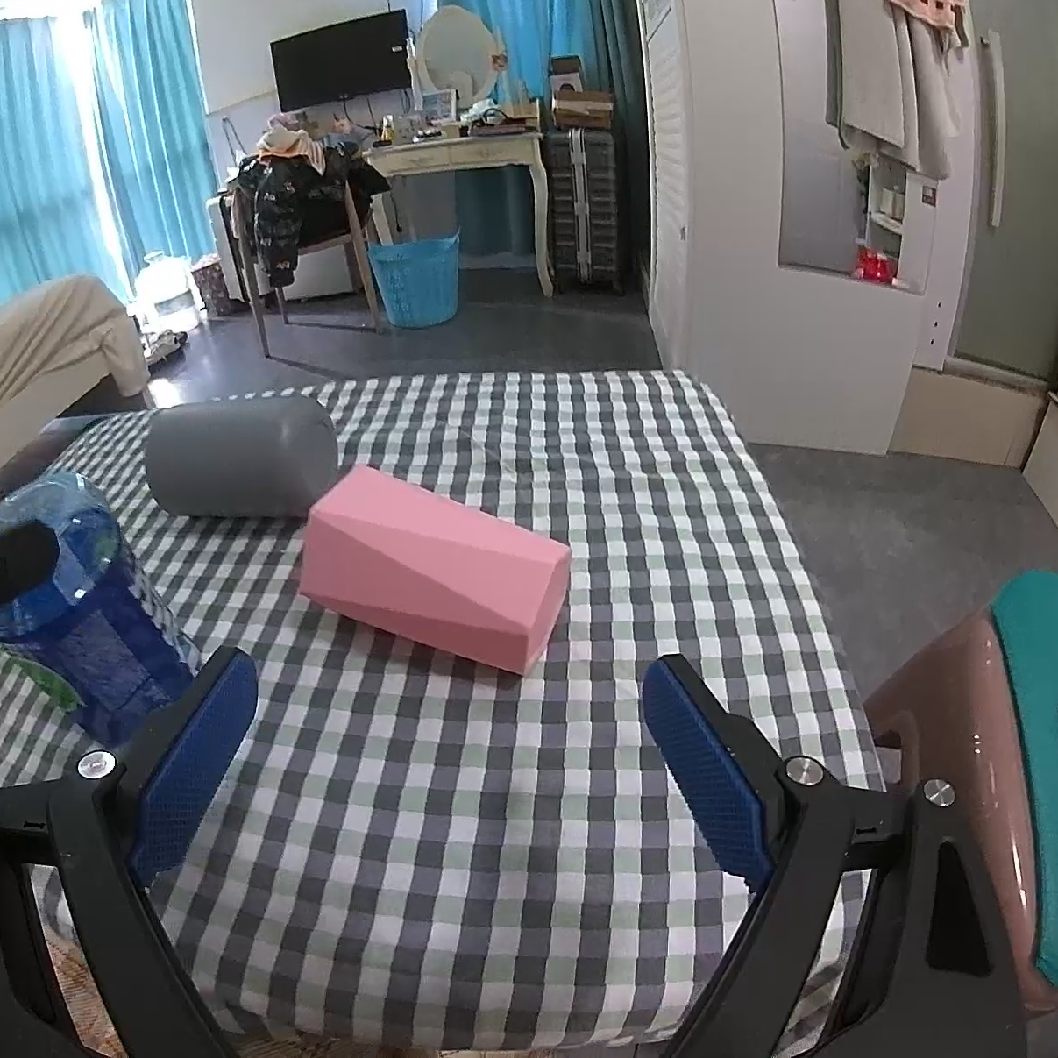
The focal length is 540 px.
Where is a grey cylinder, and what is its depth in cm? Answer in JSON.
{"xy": [237, 461], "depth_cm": 27.0}
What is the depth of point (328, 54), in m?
1.897
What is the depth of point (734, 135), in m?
0.745
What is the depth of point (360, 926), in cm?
13.5
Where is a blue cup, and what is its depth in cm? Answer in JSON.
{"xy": [94, 584], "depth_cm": 15.1}
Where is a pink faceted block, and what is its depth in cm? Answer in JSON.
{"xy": [439, 594], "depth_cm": 19.1}
